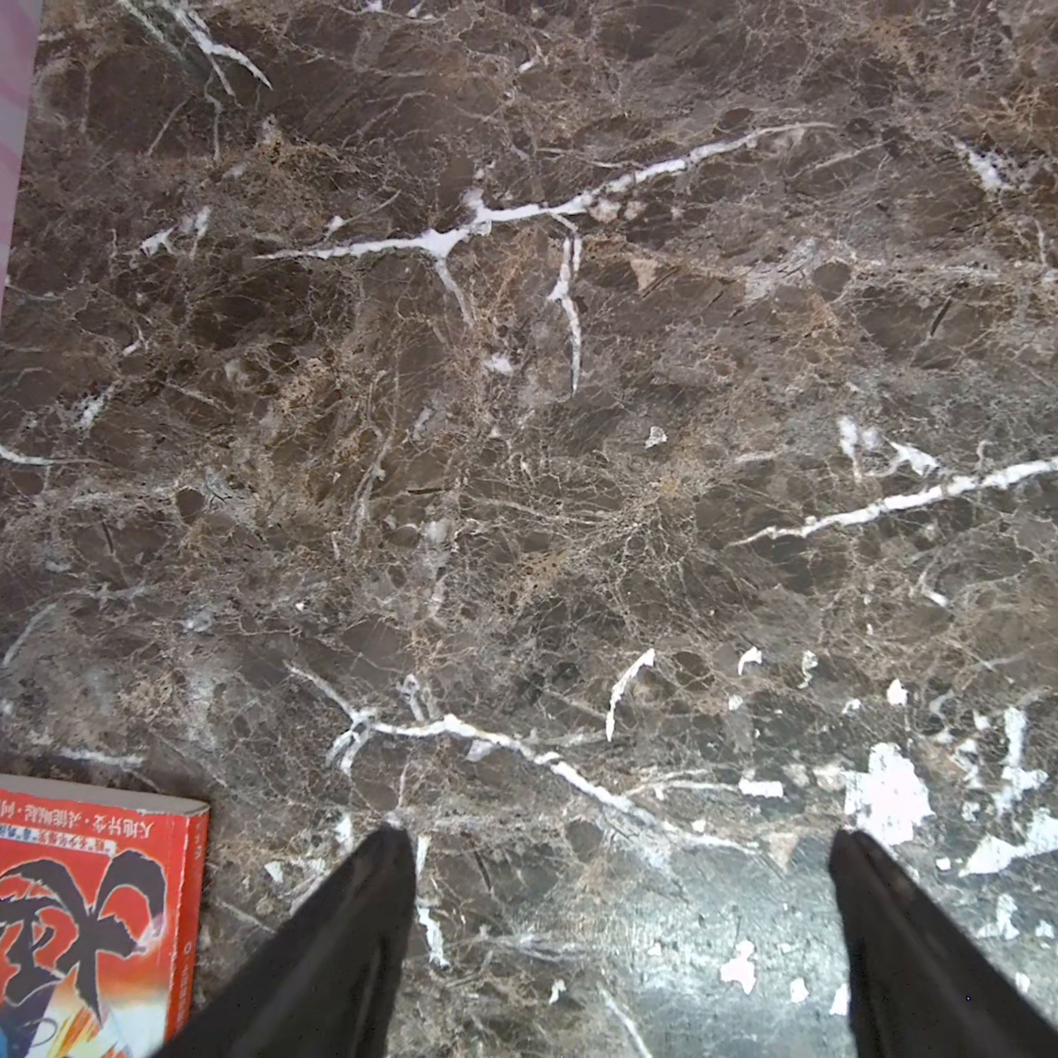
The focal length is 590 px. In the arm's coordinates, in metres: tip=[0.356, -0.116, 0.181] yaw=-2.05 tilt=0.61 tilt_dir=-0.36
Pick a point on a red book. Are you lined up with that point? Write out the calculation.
Red book: at (37, 915)
Going straight down, the gripper lands at: (650, 703)
Offset right in the picture ≈ -0.286 m
Offset up in the picture ≈ -0.092 m
Picture right, in the arm's axes = (cos(yaw), sin(yaw)) = (cos(-2.05), sin(-2.05)) = (-0.461, -0.887)
Picture up, in the arm's axes = (-sin(yaw), cos(yaw)) = (0.887, -0.461)
Move = offset right × picture right + offset up × picture up = -0.286 × (-0.461, -0.887) + (-0.092) × (0.887, -0.461) = (0.050, 0.296) m
Target = tip + move = (0.356, -0.116) + (0.050, 0.296) = (0.406, 0.180) m
Distance to move = √(0.050² + 0.296²) = 0.300 m
Lined up (within 0.02 m)? 0.300 ≥ 0.02, so no
